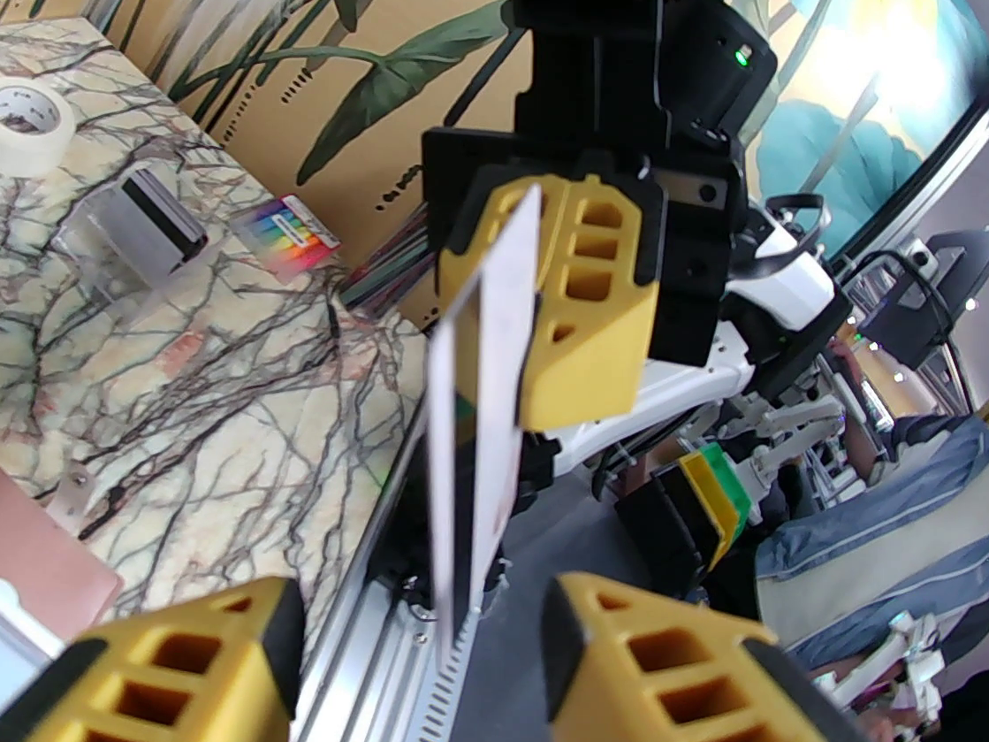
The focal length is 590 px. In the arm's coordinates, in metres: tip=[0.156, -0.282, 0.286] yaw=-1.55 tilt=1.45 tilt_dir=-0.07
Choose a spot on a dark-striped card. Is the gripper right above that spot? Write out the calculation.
Dark-striped card: pixel (133, 228)
Going straight down, the gripper lands at: (393, 582)
Error right in the image ≈ -0.100 m
Error up in the image ≈ 0.363 m
Image right, in the arm's axes = (cos(yaw), sin(yaw)) = (cos(-1.55), sin(-1.55)) = (0.021, -1.000)
Image up, in the arm's axes = (-sin(yaw), cos(yaw)) = (1.000, 0.021)
Move = error right * image right + error up * image up = -0.100 * (0.021, -1.000) + 0.363 * (1.000, 0.021) = (0.361, 0.108) m
New position = tip + move = (0.156, -0.282) + (0.361, 0.108) = (0.517, -0.174) m
Distance to move = sqrt(0.361^2 + 0.108^2) = 0.377 m
Lined up (within 0.02 m)? 0.377 >= 0.02, so no
